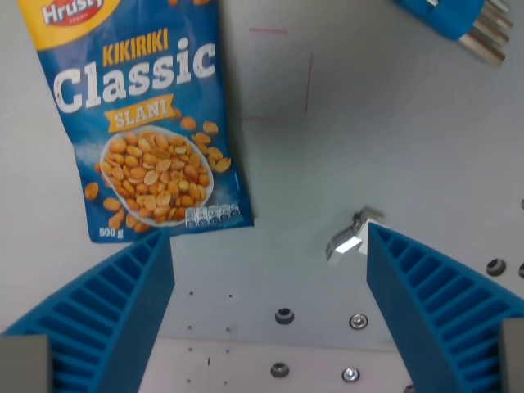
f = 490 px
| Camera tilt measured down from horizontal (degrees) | 69 |
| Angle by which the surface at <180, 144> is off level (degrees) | 22 |
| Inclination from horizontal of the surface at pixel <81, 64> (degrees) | 7 |
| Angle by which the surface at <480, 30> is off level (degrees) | 14 |
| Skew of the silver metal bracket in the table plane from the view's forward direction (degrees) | 44 |
